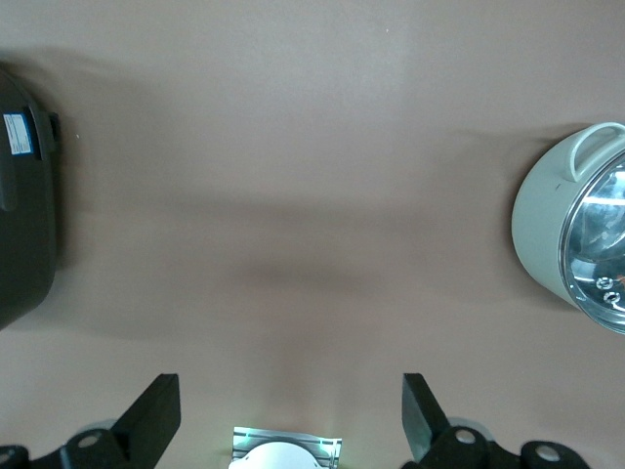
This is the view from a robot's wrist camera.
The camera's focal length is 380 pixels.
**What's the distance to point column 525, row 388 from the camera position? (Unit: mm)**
About 643 mm

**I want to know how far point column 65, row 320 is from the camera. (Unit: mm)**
About 610 mm

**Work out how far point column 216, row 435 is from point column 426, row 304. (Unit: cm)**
About 44.1 cm

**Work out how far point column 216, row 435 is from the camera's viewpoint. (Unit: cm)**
About 67.8 cm

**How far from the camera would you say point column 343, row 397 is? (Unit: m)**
About 0.651 m

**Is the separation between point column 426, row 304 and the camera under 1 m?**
Yep

